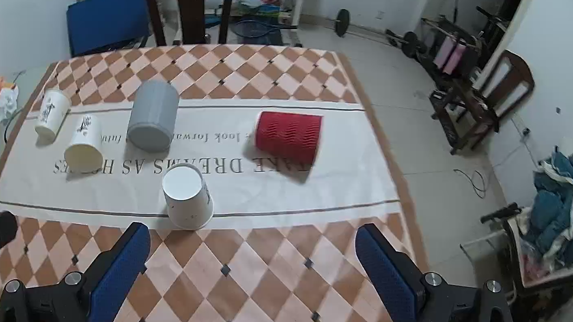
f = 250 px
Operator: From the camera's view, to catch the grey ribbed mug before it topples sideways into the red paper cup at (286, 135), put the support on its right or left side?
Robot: right
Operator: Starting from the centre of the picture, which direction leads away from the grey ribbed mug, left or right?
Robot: right
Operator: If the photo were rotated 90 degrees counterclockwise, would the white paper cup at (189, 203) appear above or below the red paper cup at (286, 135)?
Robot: below
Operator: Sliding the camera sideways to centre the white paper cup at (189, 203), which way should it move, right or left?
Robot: left
